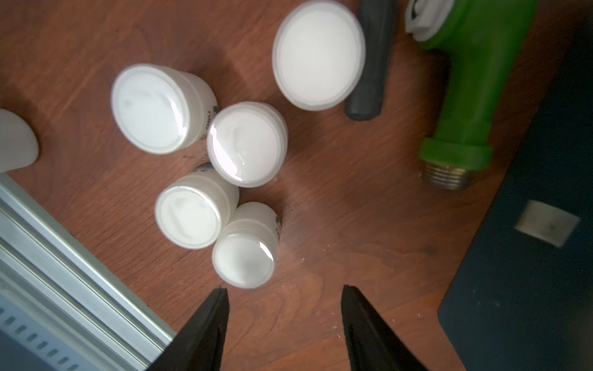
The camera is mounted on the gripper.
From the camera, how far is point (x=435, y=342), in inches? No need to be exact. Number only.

6

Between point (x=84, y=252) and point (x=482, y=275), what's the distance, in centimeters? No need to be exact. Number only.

26

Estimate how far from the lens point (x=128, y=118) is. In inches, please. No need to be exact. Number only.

3

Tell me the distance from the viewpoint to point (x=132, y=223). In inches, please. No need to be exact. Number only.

6

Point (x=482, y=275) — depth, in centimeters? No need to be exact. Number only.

12

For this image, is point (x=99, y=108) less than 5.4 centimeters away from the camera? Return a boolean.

False

